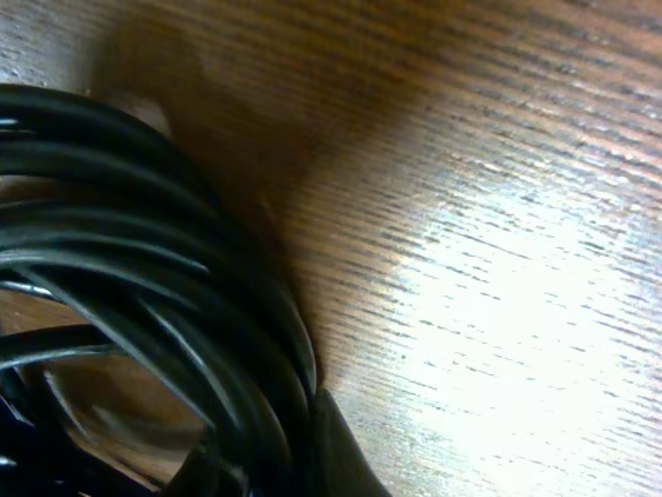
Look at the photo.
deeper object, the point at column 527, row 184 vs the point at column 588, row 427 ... the point at column 588, row 427
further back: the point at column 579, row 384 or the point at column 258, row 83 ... the point at column 579, row 384
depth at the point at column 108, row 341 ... 3.2 inches
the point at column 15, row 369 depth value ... 3.9 inches
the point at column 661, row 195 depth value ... 2.7 inches
